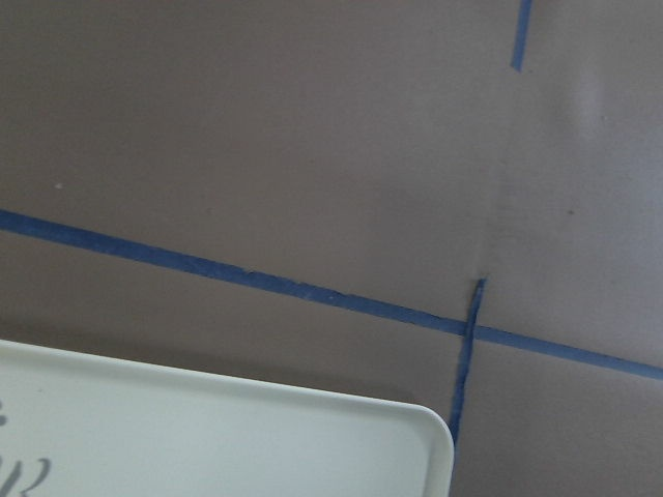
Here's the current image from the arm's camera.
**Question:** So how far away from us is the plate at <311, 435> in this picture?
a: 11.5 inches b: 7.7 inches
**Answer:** a

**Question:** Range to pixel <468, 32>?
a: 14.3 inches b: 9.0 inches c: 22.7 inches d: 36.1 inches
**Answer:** a

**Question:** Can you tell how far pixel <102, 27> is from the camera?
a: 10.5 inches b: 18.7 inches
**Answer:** a

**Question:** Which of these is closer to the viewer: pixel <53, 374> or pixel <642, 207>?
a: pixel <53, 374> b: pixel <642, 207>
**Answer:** a

